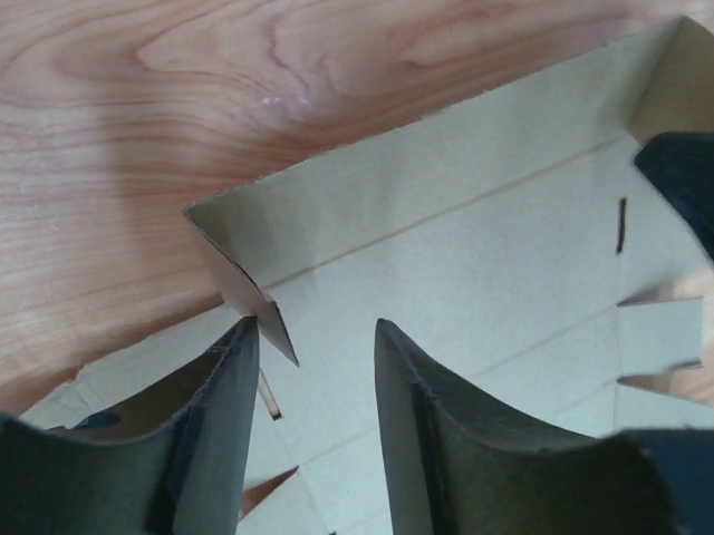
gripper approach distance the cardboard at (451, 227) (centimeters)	5.4
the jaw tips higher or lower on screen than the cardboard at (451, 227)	lower
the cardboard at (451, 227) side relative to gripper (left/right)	right
